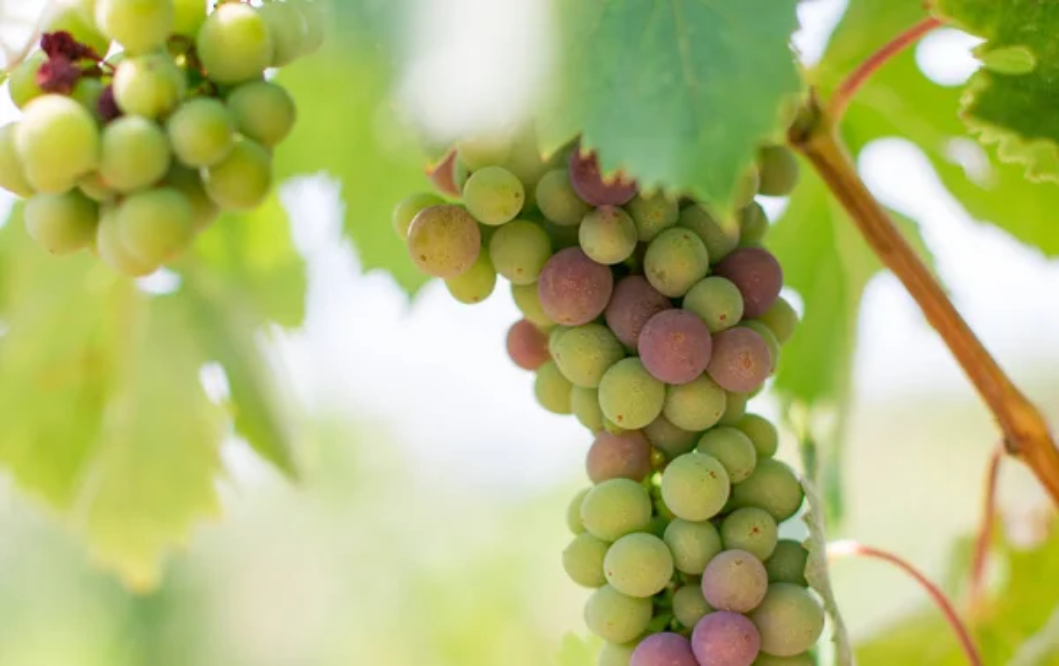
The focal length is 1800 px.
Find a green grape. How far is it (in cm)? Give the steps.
Position in the image: (57, 143)
Opposite edges: (55, 96), (57, 193)
Span in pixels = √((57 − 55)² + (193 − 96)²) = 97 px
Real span ≈ 1.6 cm
Distance = focal length × real span ÷ span in pixels = 1800 × 1.6 ÷ 97 = 29.7 cm
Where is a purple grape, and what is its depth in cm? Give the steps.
Position in the image: (574, 287)
Opposite edges: (558, 251), (588, 320)
Span in pixels = √((588 − 558)² + (320 − 251)²) = 75 px
Real span ≈ 1.3 cm
Distance = focal length × real span ÷ span in pixels = 1800 × 1.3 ÷ 75 = 31.2 cm
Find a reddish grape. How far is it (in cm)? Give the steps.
Position in the image: (675, 347)
Opposite edges: (671, 310), (678, 384)
Span in pixels = √((678 − 671)² + (384 − 310)²) = 74 px
Real span ≈ 1.3 cm
Distance = focal length × real span ÷ span in pixels = 1800 × 1.3 ÷ 74 = 31.6 cm
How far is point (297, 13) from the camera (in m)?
0.321
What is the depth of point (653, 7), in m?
0.290
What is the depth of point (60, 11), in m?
0.326
